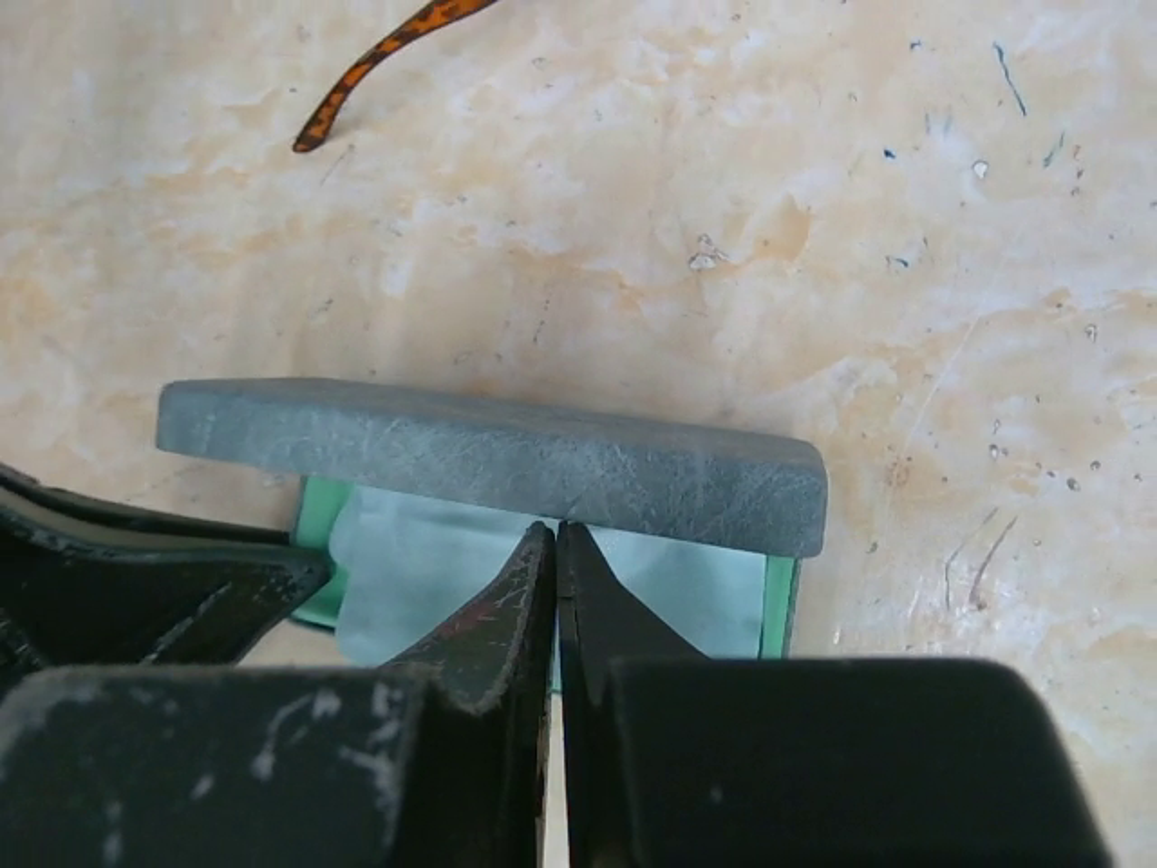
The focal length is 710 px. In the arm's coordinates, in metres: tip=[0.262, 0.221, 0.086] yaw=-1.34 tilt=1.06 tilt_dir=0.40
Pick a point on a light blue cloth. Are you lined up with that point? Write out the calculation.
Light blue cloth: at (420, 556)
Going straight down, the gripper lands at: (619, 542)
Offset right in the image ≈ -0.069 m
Offset up in the image ≈ -0.004 m
Image right, in the arm's axes = (cos(yaw), sin(yaw)) = (cos(-1.34), sin(-1.34)) = (0.229, -0.973)
Image up, in the arm's axes = (-sin(yaw), cos(yaw)) = (0.973, 0.229)
Move = offset right * image right + offset up * image up = -0.069 * (0.229, -0.973) + (-0.004) * (0.973, 0.229) = (-0.020, 0.066) m
Target = tip + move = (0.262, 0.221) + (-0.020, 0.066) = (0.242, 0.287) m
Length of the move = sqrt((-0.020)^2 + 0.066^2) = 0.069 m
Lined up (within 0.02 m)? 0.069 >= 0.02, so no
